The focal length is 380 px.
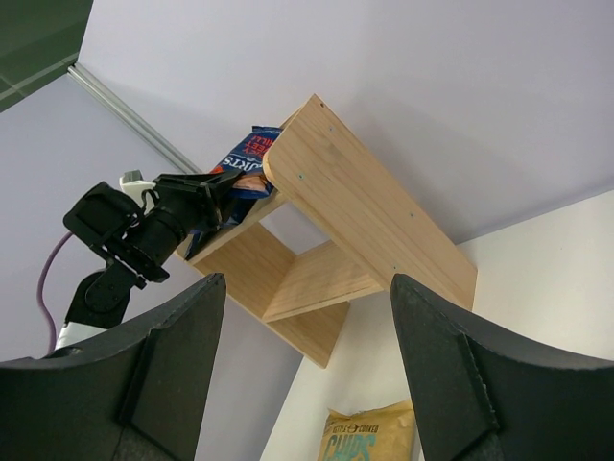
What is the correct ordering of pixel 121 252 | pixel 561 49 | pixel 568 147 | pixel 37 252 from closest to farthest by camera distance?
pixel 121 252, pixel 561 49, pixel 568 147, pixel 37 252

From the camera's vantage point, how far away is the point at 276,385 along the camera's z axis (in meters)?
1.01

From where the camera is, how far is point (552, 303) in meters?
0.59

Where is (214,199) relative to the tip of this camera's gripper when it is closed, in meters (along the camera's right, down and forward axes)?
(-0.130, -0.068, 0.366)

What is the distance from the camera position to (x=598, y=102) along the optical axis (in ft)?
1.91

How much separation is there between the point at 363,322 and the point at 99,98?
88.0 cm

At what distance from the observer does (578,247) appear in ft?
2.05

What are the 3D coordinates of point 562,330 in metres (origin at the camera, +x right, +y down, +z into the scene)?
(0.372, 0.142, 0.548)

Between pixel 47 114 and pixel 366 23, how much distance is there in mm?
761

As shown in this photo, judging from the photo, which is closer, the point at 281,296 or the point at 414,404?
the point at 414,404

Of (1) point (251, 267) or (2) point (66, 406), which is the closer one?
(2) point (66, 406)

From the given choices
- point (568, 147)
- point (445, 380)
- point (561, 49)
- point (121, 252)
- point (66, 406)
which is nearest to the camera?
point (66, 406)

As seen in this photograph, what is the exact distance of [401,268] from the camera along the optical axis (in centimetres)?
61.3

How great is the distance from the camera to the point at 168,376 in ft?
0.30

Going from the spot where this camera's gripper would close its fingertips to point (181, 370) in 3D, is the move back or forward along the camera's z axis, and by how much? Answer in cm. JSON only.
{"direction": "back", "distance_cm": 4.8}

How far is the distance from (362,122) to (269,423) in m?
0.78

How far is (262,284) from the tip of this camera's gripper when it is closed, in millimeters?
758

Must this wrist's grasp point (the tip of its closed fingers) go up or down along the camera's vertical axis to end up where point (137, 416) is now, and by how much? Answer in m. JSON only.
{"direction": "down", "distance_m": 0.018}

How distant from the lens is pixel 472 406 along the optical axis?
77mm

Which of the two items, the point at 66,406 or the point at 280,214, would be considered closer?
the point at 66,406

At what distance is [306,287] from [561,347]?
0.45m

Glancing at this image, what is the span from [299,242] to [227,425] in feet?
1.58

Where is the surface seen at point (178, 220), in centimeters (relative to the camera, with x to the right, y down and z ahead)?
(-17.2, -1.9, 49.0)

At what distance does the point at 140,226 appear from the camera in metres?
0.46

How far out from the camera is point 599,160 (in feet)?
2.10

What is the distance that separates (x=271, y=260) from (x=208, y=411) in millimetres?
385

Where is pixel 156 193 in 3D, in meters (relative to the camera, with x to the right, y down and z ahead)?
(-0.218, -0.058, 0.531)
